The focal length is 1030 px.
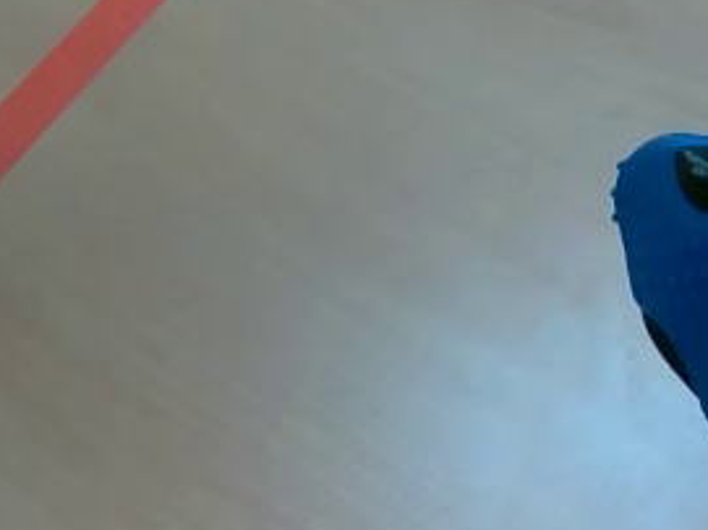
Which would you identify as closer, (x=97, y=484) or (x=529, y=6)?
(x=97, y=484)

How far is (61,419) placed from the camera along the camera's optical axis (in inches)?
12.12

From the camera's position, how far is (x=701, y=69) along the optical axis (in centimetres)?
38.6

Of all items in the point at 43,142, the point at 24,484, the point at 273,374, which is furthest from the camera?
the point at 43,142

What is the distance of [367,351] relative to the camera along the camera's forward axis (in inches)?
12.88

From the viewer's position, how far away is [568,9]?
0.390m

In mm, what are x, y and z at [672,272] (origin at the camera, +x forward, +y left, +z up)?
(104, -32, -1)

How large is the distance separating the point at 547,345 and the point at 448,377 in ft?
0.113

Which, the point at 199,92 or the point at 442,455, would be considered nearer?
the point at 442,455

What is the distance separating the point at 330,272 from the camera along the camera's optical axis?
0.336 m

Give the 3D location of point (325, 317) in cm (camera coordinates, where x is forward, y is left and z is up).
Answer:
(33.0, 0.9, -1.6)

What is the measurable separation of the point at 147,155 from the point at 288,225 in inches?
2.15

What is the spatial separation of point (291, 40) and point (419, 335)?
0.394 ft

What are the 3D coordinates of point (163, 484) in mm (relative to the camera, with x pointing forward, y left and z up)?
(304, 56, -63)

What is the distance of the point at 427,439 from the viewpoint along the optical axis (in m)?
0.318

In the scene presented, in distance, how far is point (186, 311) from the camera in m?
0.325

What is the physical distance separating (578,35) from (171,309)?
0.609ft

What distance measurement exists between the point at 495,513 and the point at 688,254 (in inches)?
8.78

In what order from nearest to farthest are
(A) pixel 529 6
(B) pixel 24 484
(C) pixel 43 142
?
(B) pixel 24 484 → (C) pixel 43 142 → (A) pixel 529 6

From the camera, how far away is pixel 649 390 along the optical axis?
33.3 centimetres

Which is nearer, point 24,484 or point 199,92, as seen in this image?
point 24,484

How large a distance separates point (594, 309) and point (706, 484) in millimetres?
62

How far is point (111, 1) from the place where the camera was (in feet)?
1.213
